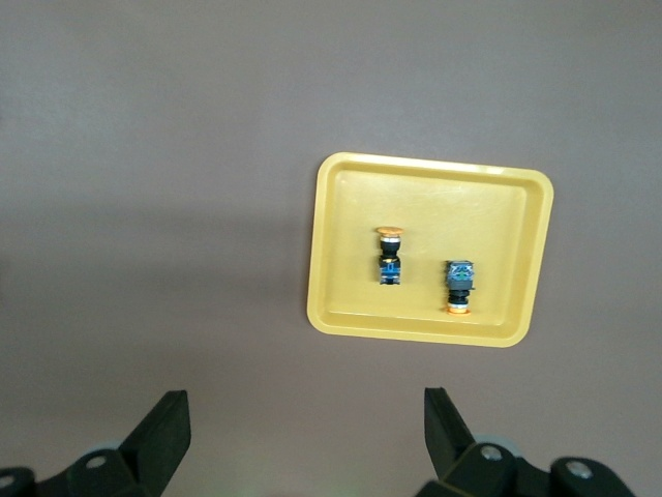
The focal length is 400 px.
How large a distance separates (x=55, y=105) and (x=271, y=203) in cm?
33.2

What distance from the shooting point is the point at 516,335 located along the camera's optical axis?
60.1 centimetres

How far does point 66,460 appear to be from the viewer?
2.179 ft

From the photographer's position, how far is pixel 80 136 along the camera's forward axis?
0.57 m

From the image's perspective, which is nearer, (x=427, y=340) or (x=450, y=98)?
(x=450, y=98)

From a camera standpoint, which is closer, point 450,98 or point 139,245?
point 450,98

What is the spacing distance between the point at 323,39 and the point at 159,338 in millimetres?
503

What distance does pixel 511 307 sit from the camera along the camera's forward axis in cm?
61.2

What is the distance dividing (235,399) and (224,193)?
32.9 centimetres

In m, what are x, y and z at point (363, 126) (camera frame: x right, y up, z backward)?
(0.043, 0.174, -0.565)

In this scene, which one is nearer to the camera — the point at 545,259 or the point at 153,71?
the point at 153,71

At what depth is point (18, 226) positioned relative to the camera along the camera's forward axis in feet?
1.93

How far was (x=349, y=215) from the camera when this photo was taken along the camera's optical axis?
59.1 cm

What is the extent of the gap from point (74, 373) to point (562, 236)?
0.79 meters

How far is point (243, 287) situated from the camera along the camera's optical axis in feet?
2.00

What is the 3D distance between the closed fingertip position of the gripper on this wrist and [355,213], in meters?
0.44

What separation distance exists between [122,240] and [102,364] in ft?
0.68

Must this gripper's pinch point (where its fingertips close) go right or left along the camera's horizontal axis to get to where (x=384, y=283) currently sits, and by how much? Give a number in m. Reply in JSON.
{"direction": "right", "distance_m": 0.084}

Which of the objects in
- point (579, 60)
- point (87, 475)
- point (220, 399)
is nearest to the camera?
point (87, 475)

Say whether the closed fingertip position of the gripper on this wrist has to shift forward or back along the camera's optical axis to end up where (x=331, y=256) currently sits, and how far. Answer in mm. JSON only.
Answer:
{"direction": "forward", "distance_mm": 438}

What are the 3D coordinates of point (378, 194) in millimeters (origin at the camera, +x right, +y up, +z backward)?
(65, 82, -585)

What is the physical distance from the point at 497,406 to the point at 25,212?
787 millimetres

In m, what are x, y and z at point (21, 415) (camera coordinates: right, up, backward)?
(-0.510, -0.270, -0.648)

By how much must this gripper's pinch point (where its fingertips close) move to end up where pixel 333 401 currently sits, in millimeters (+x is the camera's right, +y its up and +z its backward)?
(11, -184, -481)

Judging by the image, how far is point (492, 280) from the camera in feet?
2.00

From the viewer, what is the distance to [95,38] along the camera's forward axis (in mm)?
542

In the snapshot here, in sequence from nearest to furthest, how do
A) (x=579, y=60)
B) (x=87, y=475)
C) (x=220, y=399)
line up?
1. (x=87, y=475)
2. (x=579, y=60)
3. (x=220, y=399)
